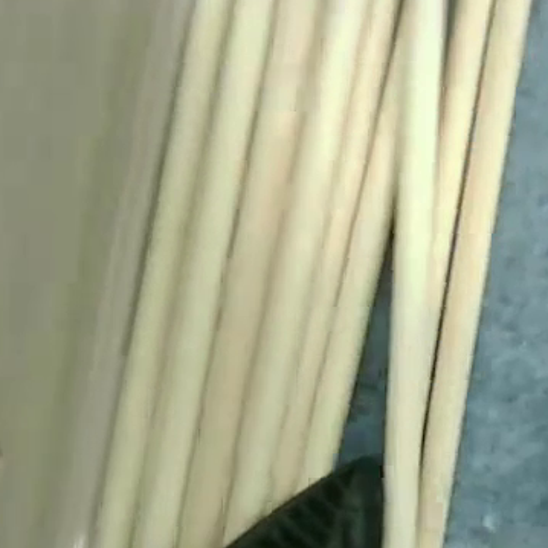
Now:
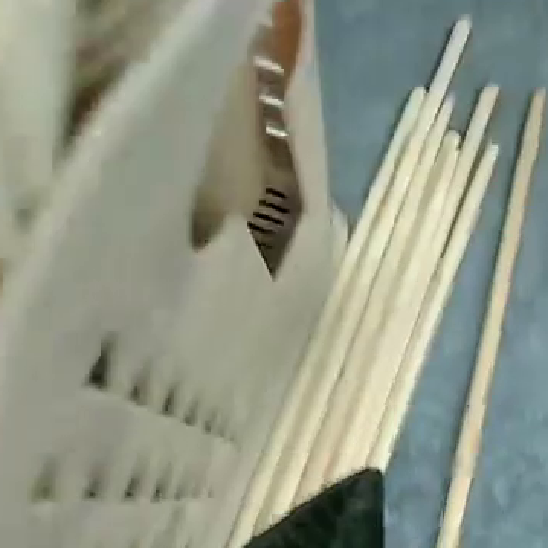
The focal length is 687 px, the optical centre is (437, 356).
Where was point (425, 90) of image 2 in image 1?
out of view
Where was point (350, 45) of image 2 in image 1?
out of view
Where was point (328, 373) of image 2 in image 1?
[191, 219]
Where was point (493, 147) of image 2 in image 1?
out of view
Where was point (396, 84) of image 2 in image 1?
out of view
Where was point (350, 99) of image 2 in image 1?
out of view
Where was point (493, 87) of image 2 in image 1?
out of view
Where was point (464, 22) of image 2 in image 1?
out of view
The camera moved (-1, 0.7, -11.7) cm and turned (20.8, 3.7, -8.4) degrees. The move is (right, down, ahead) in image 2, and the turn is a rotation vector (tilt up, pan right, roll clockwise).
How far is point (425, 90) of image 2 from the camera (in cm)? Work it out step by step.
In image 1: out of view, so can't triangulate
Estimated depth ≈ 26.4 cm
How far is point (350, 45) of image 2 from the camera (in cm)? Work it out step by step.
In image 1: out of view, so can't triangulate
Estimated depth ≈ 26.8 cm
